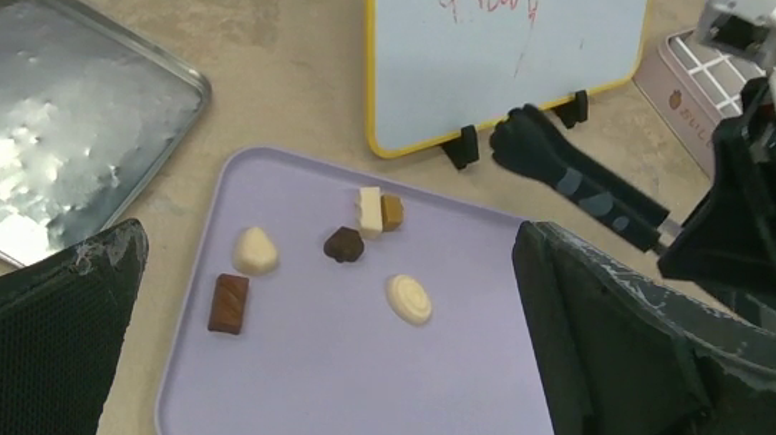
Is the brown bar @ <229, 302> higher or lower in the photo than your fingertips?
The brown bar @ <229, 302> is lower in the photo.
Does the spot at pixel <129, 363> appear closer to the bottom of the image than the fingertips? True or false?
True.
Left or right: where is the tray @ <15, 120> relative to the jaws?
From what I can see, left.
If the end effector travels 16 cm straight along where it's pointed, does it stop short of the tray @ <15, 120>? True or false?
True
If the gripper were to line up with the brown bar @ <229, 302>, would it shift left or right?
My answer: left.
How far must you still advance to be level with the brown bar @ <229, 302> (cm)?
10.0 cm forward.
